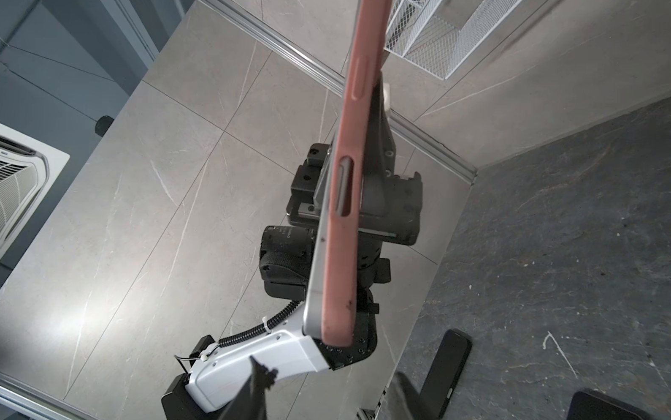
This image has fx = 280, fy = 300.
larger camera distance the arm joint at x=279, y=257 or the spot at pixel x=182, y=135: spot at pixel x=182, y=135
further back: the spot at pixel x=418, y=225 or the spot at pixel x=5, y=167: spot at pixel x=5, y=167
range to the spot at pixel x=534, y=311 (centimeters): 45.5
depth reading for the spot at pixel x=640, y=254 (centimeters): 37.0
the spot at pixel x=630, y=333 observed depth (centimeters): 33.7
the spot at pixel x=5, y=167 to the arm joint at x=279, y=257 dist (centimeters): 233.8
